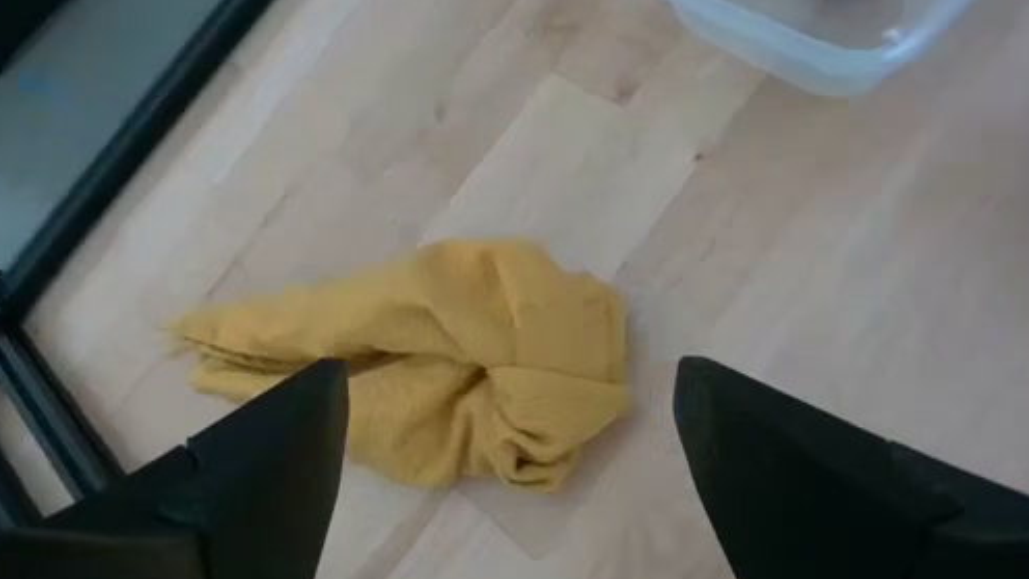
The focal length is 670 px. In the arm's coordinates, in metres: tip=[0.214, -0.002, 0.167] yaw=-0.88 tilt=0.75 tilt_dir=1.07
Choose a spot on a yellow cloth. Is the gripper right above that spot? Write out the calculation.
Yellow cloth: pixel (476, 333)
Spot straight below the gripper: (630, 464)
Gap right in the picture ~ -0.048 m
Gap up in the picture ~ 0.046 m
Picture right, in the arm's axes = (cos(yaw), sin(yaw)) = (cos(-0.88), sin(-0.88)) = (0.637, -0.771)
Picture up, in the arm's axes = (-sin(yaw), cos(yaw)) = (0.771, 0.637)
Move = gap right * picture right + gap up * picture up = -0.048 * (0.637, -0.771) + 0.046 * (0.771, 0.637) = (0.005, 0.066) m
Goal = tip + move = (0.214, -0.002) + (0.005, 0.066) = (0.219, 0.064) m
Distance to move = sqrt(0.005**2 + 0.066**2) = 0.066 m
Lined up (within 0.02 m)? 0.066 >= 0.02, so no
